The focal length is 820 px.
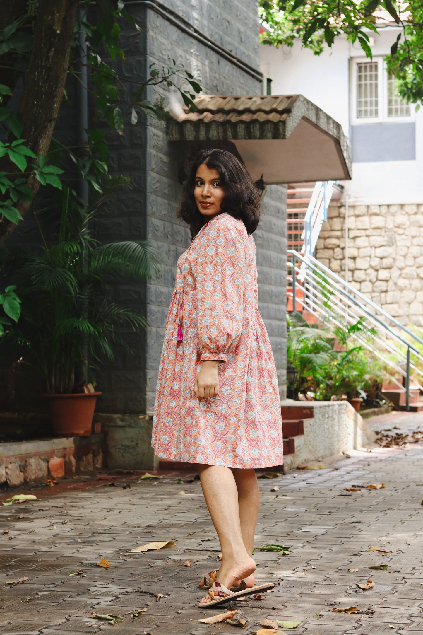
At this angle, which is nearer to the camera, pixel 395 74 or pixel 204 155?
pixel 204 155

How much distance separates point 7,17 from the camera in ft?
19.4

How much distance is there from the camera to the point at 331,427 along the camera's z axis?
9016mm

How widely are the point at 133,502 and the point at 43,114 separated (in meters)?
2.81

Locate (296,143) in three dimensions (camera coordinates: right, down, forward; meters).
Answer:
(0.91, -1.86, 8.71)

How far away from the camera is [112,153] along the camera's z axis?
25.2 feet

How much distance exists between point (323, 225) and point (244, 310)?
52.4 feet

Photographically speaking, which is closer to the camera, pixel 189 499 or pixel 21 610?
pixel 21 610

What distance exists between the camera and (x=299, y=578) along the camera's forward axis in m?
3.88

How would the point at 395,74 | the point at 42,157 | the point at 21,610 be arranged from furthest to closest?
1. the point at 395,74
2. the point at 42,157
3. the point at 21,610

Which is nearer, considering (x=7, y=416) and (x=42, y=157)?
(x=42, y=157)

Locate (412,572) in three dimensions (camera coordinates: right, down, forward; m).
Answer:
(0.98, 1.24, 3.97)

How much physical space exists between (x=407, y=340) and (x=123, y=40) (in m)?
10.6

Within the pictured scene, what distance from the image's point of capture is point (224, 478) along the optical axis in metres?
3.46

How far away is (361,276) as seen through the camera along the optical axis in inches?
745

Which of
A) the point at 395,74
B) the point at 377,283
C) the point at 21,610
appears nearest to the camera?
the point at 21,610

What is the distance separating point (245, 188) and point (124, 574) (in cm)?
193

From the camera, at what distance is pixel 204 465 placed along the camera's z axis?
11.4 ft

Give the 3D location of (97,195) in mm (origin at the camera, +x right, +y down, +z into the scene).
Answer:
(-1070, -1143, 7625)

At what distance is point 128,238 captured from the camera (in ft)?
24.8

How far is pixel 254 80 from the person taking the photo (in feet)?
33.7

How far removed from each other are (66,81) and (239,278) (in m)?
4.61

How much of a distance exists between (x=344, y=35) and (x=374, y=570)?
1760cm
